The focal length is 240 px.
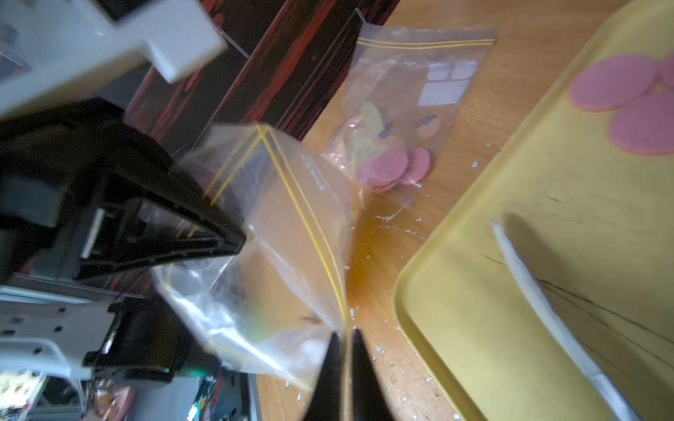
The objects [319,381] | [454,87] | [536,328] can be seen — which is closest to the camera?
[319,381]

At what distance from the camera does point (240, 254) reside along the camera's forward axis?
0.15 metres

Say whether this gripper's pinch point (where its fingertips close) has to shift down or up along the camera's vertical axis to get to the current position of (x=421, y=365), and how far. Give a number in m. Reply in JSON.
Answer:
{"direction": "down", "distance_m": 0.061}

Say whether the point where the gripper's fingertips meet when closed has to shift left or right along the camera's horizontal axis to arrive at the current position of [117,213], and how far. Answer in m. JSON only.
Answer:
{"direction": "left", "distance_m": 0.104}

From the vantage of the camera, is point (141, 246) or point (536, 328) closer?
point (141, 246)

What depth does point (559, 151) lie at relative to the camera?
17.6cm

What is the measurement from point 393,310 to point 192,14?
0.702 ft

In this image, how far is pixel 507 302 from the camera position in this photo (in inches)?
6.29

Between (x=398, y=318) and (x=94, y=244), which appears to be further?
(x=398, y=318)

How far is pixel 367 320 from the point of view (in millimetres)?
225

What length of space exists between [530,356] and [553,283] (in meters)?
0.04

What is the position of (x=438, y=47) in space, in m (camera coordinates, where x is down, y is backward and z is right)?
(-0.203, -0.319, 0.132)

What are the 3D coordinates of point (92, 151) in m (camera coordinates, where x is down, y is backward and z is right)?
(-0.021, -0.095, -0.101)

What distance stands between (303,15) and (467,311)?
552 millimetres

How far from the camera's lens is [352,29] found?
20.72 inches

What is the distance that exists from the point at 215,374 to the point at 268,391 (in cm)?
10.7

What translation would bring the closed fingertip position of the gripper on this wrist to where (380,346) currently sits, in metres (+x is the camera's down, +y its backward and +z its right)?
(0.063, -0.112, 0.034)

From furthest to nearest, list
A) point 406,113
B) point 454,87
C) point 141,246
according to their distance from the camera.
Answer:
1. point 406,113
2. point 454,87
3. point 141,246

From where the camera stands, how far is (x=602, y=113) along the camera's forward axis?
0.17 metres

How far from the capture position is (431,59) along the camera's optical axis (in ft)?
1.04

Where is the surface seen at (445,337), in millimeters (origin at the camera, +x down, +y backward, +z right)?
(90, -175, 78)

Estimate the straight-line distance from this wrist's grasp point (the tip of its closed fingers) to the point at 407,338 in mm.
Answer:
113

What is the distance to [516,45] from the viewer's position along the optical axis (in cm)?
24.2

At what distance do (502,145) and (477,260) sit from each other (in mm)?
100

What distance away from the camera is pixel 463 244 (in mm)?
194

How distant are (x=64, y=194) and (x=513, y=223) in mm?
252

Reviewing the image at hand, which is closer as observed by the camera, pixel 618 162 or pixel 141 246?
pixel 141 246
